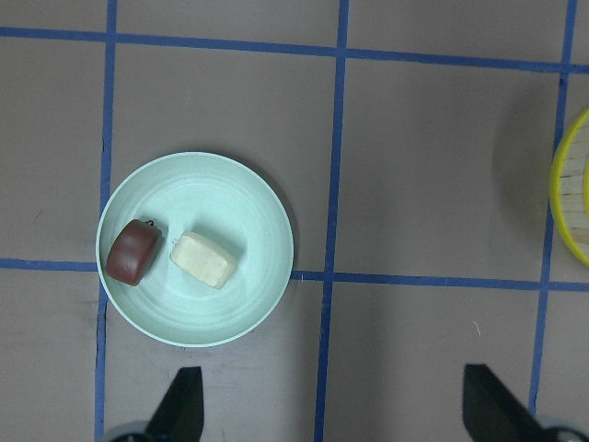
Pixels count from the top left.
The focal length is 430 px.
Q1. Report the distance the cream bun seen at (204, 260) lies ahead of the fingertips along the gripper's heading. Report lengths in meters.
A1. about 0.258 m

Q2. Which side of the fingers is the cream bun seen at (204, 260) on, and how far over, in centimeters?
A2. left by 10.3 cm

